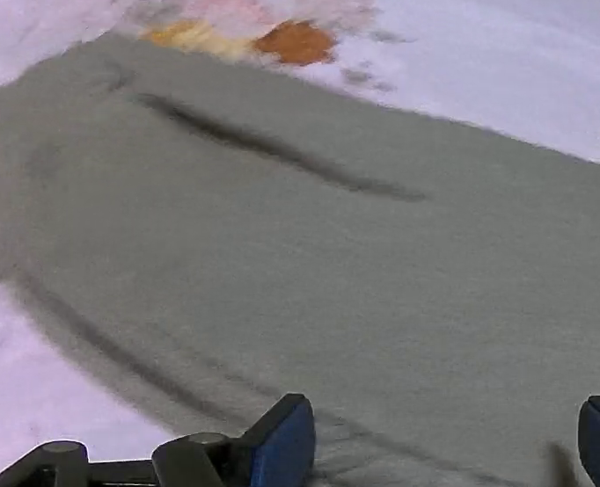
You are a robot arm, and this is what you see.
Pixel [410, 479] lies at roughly 17.7 cm from the camera.
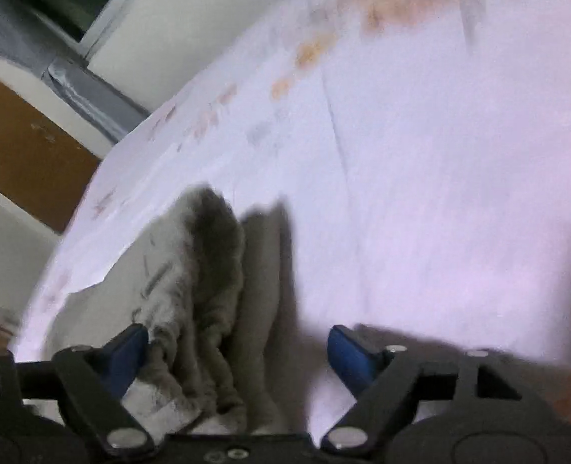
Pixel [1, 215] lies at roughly 205.0 cm from the camera.
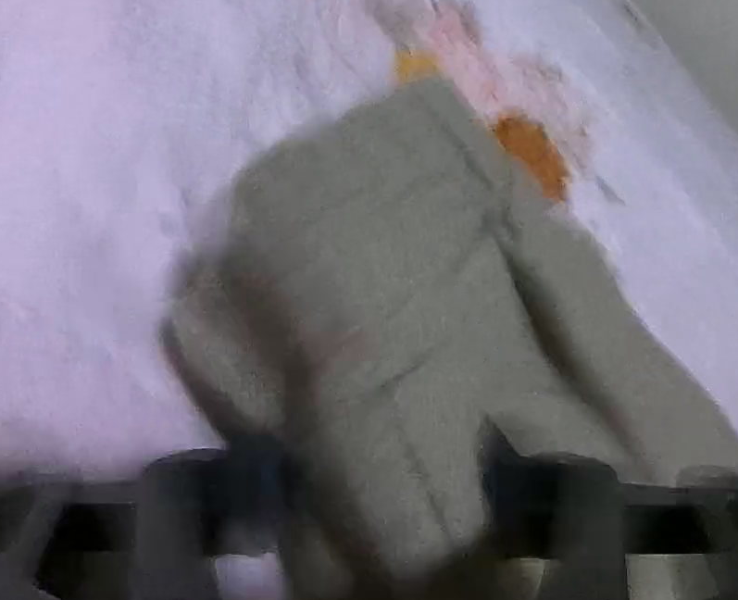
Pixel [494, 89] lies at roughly 34.8 cm from the camera.
